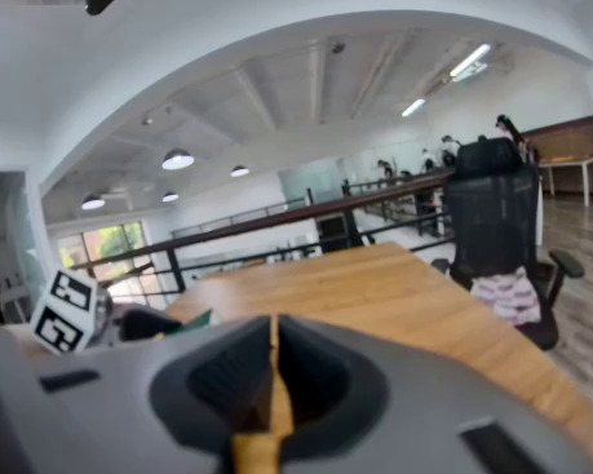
Could you estimate how much farther pixel x=286, y=217 is from the camera than pixel x=394, y=255? Measure in metres. No need to be exact. 0.4
dist pixel x=286, y=217 to pixel x=355, y=49? Measure in metres. No need to be exact. 3.9
Does pixel x=234, y=124 appear deeper in the image than pixel x=231, y=80? Yep.
